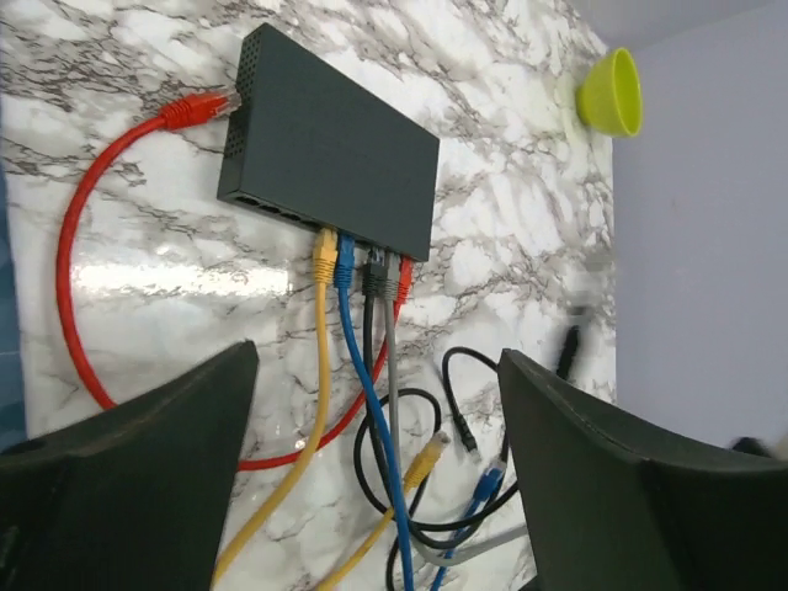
Figure out the length of the red plug at (195, 110).
A) 6.6 cm
B) 2.6 cm
C) 4.1 cm
C

Which is farther away in this picture, the red plug at (195, 110) or the yellow plug at (324, 255)?
A) the yellow plug
B) the red plug
A

